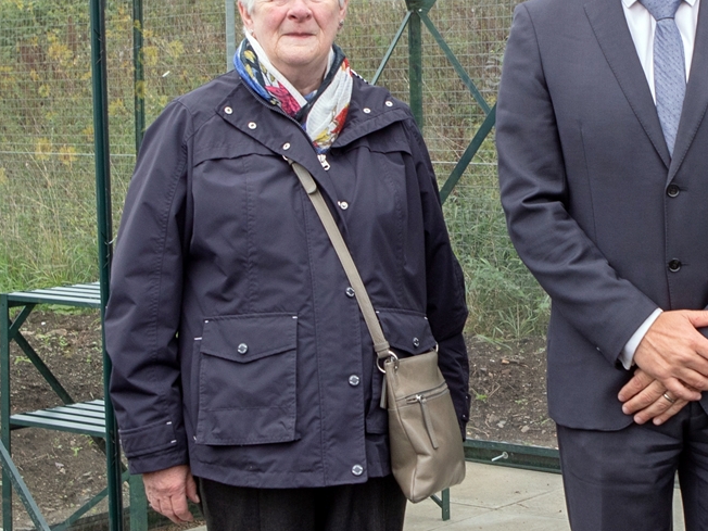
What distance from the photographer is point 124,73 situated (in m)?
4.17

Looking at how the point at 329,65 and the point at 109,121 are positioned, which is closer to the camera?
the point at 329,65

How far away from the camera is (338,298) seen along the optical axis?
2957 millimetres

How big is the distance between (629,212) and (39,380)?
94.6 inches

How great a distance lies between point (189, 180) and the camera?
3.01 m

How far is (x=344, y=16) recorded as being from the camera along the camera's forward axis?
321 cm

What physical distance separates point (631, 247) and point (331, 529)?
0.76 meters

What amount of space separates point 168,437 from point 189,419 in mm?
51

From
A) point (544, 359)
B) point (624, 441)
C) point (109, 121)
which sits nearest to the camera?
point (624, 441)

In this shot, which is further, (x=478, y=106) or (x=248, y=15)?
(x=478, y=106)

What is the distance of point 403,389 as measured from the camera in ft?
9.72

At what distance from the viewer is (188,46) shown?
13.4 ft

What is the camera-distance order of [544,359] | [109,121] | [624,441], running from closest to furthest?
1. [624,441]
2. [544,359]
3. [109,121]

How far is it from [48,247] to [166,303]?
182 centimetres

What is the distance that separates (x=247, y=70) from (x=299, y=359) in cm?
54

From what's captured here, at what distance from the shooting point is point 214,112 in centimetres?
305

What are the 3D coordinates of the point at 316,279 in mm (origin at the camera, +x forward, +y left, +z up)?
(2956, 65, -26)

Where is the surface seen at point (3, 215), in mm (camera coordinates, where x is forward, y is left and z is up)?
(4709, 961, 134)

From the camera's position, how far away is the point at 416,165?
3.13m

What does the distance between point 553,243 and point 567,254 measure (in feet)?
0.10

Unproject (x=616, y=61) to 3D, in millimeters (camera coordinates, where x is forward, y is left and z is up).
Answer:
(2889, -461, 360)

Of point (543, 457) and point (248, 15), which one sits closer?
point (248, 15)

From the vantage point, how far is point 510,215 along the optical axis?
2886 millimetres
